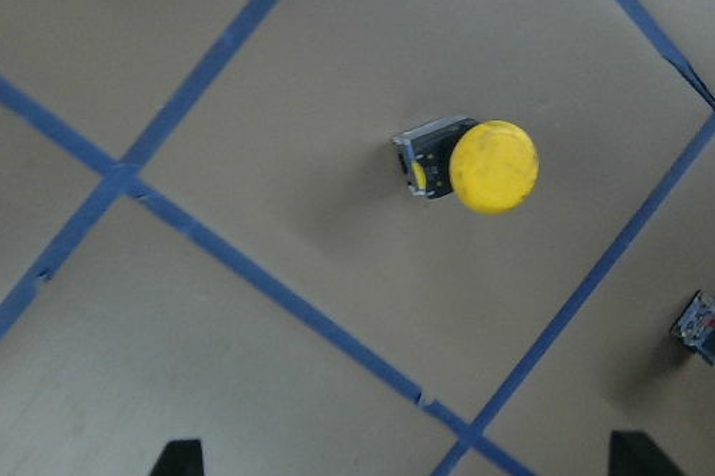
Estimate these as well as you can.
Going by the hand-eye camera, the hand must shift toward the yellow cap @ [495, 158] up.
The left/right displacement of the yellow cap @ [495, 158] relative to the tool tip is 4.7 cm right.
The yellow cap @ [495, 158] is at a depth of 27.6 cm.
